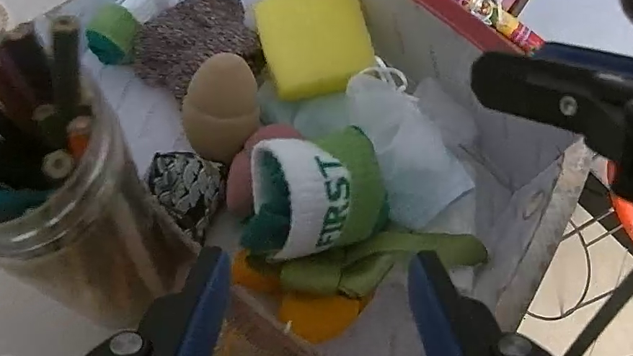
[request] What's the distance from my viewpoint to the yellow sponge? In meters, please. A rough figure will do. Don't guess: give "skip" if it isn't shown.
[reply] Approx. 0.24 metres
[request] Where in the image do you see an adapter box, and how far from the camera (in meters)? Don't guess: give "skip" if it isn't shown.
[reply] skip
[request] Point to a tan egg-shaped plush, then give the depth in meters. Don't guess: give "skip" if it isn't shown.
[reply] 220,104, 0.21 metres
